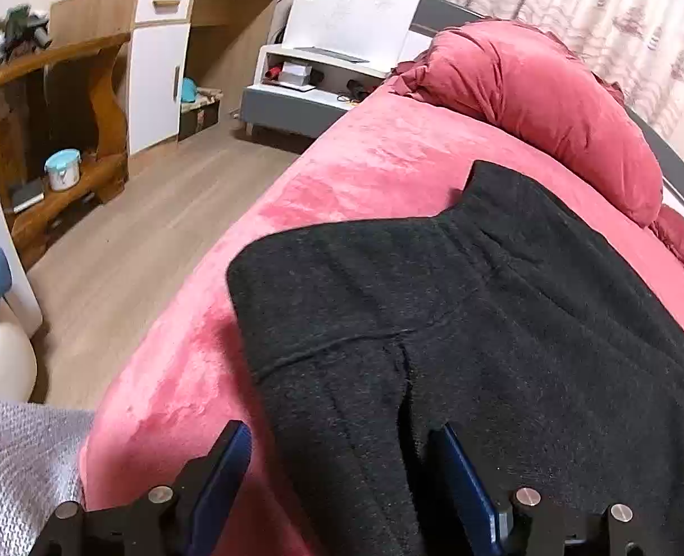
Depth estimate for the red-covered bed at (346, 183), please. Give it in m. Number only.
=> 0.298
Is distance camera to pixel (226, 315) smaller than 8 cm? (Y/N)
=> N
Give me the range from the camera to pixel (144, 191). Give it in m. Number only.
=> 1.063
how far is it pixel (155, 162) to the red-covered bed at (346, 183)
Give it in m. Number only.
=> 1.260
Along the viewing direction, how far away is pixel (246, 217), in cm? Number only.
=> 24.4
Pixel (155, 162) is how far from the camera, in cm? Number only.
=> 121.6
